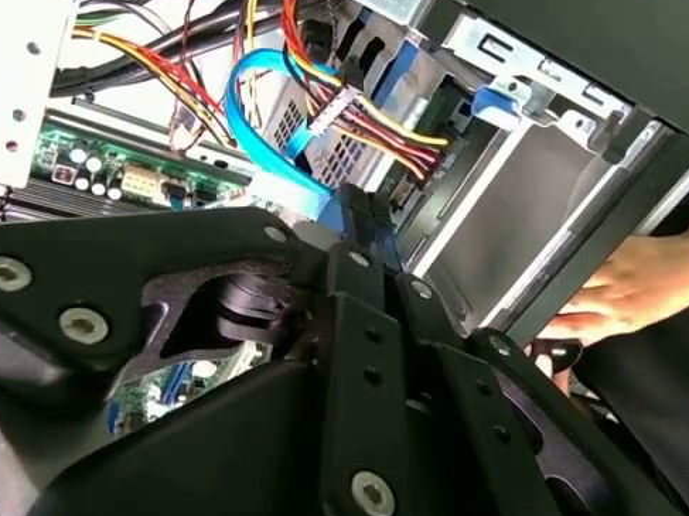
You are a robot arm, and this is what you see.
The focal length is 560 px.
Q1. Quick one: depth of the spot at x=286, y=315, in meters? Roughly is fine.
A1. The spot at x=286, y=315 has a depth from the camera of 0.11 meters.

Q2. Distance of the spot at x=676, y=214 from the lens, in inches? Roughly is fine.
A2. Relative to the camera, the spot at x=676, y=214 sits at a depth of 21 inches.

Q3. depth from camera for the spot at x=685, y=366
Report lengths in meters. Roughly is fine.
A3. The range from the camera to the spot at x=685, y=366 is 0.60 meters.

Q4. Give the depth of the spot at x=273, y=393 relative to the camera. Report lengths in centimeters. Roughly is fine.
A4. The range from the camera to the spot at x=273, y=393 is 8 centimeters.

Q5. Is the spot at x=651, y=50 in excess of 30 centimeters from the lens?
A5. no

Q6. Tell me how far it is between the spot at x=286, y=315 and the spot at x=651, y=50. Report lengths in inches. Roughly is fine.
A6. The estimated distance from the spot at x=651, y=50 to the spot at x=286, y=315 is 6 inches.

